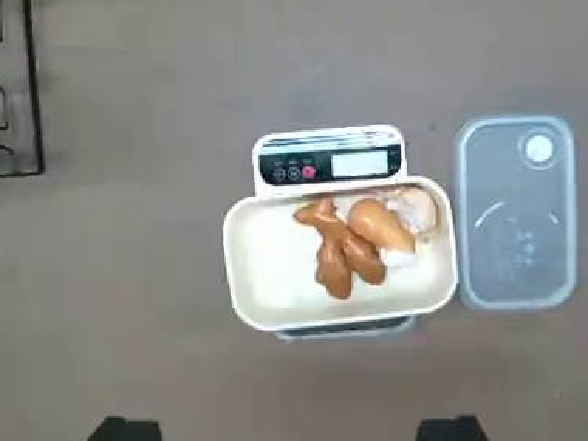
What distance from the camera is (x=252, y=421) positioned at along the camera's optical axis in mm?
632

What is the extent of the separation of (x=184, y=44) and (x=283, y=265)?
0.795 feet

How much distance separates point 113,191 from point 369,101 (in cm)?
27.6

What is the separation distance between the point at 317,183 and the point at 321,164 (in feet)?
0.060

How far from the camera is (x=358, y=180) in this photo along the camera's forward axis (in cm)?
58.3

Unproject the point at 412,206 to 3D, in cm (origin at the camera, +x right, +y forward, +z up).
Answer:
(10.7, 53.8, 1.2)

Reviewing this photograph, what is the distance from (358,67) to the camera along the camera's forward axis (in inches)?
23.30

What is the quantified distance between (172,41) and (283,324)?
0.997 feet

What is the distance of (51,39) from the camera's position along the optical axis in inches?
24.55

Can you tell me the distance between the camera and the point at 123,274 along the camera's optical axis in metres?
0.634

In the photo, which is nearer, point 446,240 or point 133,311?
point 446,240

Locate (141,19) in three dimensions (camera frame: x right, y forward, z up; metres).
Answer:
(-0.151, 0.612, 0.200)

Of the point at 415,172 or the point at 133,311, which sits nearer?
the point at 415,172

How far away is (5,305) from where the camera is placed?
65.1cm

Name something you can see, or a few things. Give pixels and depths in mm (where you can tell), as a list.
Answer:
- scale (331, 161): 584 mm
- cream tray (262, 268): 576 mm
- clear plastic lid (516, 214)

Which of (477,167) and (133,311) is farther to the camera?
(133,311)

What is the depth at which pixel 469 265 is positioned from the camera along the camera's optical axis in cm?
59.4

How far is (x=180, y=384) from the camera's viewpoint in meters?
0.637
